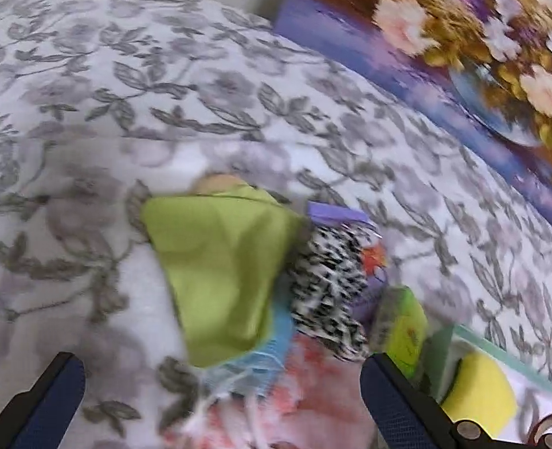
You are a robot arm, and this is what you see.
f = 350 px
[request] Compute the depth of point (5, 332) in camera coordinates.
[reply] That's 6.7 inches.
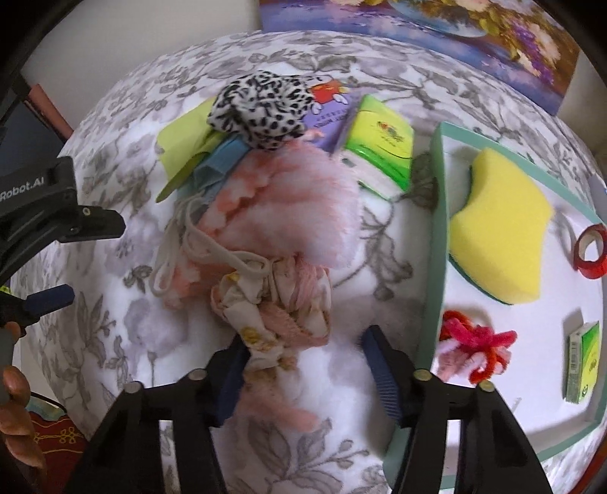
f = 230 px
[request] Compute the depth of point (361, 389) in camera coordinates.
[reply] That's 4.5 inches.
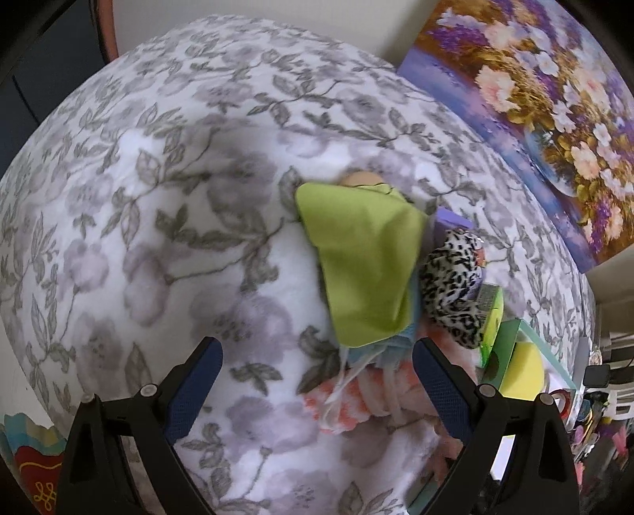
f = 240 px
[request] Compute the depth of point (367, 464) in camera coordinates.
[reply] That's 5.9 inches.
